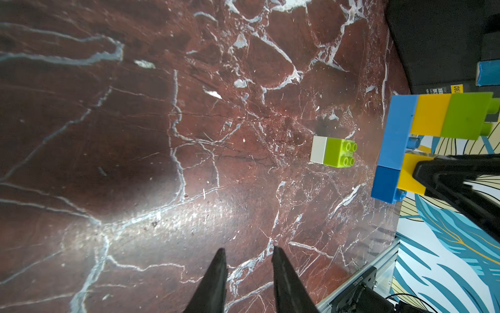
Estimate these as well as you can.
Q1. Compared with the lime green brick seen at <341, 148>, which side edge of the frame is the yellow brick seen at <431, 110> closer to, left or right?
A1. right

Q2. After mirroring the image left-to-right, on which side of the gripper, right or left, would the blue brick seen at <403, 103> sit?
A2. left

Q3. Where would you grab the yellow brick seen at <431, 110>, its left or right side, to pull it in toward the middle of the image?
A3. left

